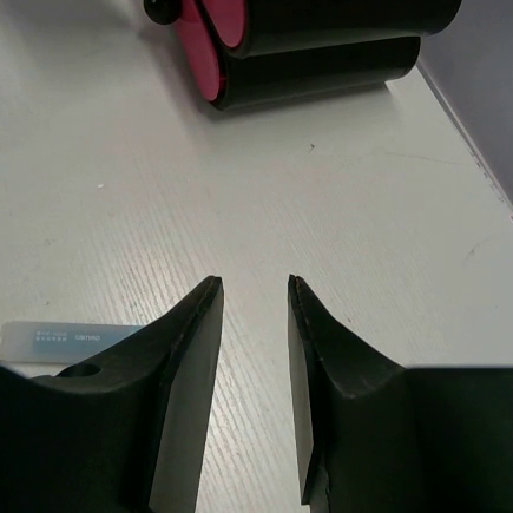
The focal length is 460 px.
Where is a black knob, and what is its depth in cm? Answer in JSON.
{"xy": [162, 2], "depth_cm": 35.7}
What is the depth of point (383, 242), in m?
0.391
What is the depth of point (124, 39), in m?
0.386
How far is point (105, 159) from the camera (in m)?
0.340
